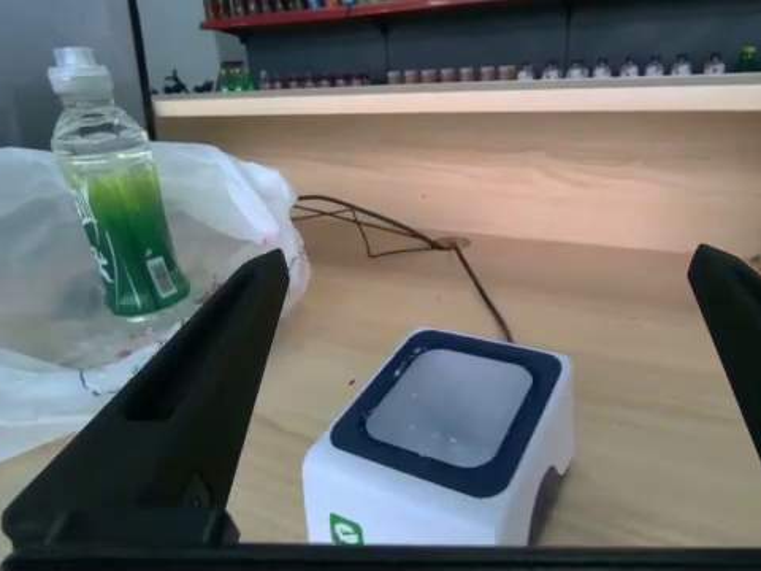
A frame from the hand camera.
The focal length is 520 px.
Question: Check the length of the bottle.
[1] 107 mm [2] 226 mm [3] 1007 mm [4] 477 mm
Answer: 2

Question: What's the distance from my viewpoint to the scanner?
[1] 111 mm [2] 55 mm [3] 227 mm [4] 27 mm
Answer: 3

